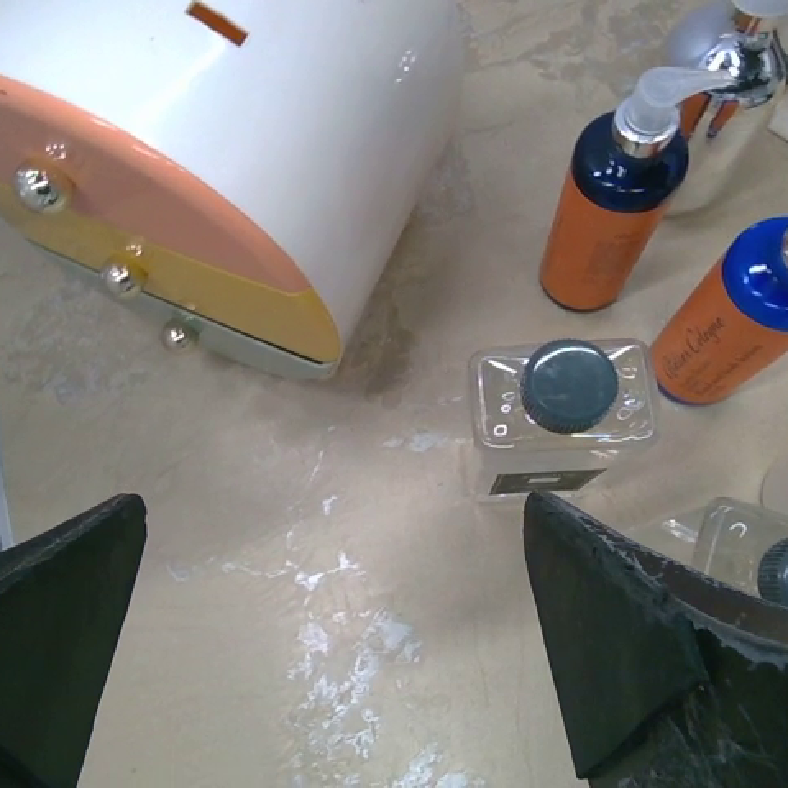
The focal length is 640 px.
**Question:** Between the silver bottle at pixel (747, 40) and the black cap at pixel (568, 386), which sits closer to the tool tip?
**Answer:** black cap

